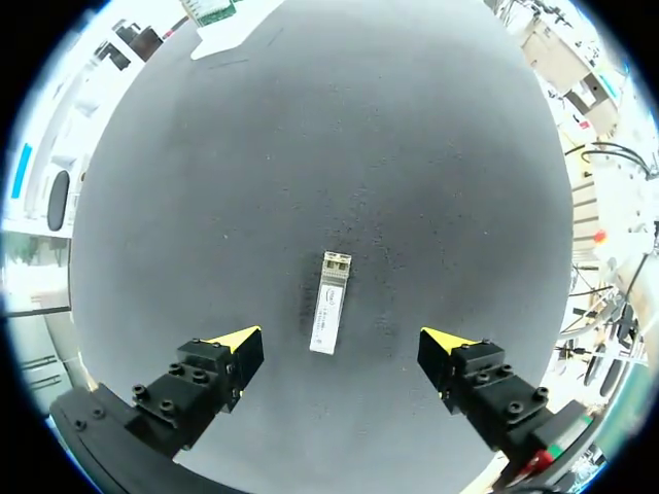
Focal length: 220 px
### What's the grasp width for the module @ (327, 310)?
0.5 in.

